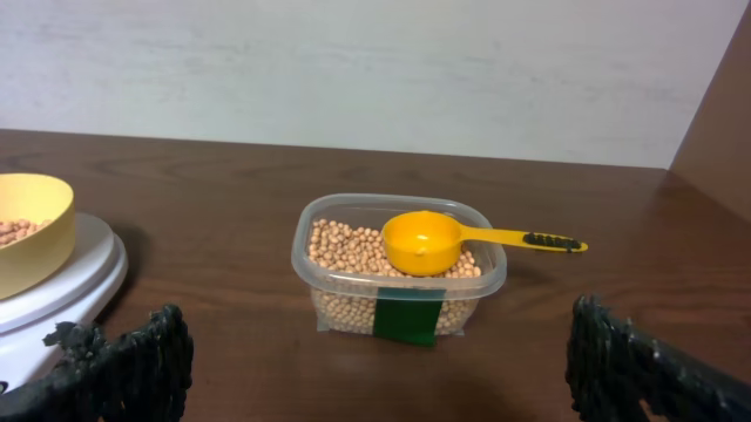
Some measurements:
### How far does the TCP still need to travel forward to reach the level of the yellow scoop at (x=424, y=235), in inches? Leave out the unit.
7.6

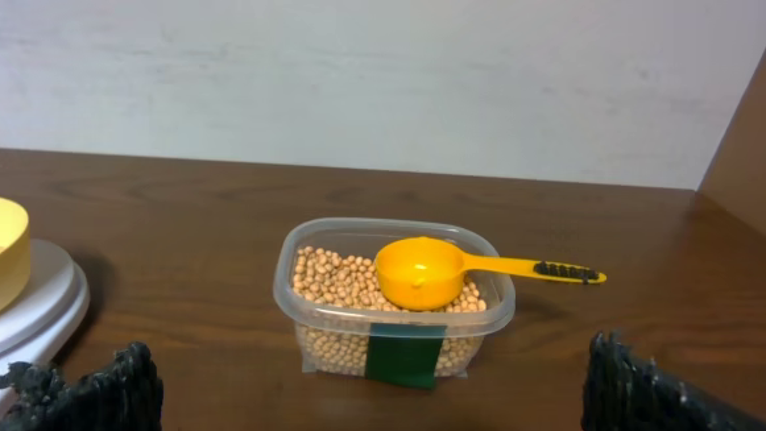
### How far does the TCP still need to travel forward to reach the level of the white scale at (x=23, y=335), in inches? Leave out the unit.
5.9

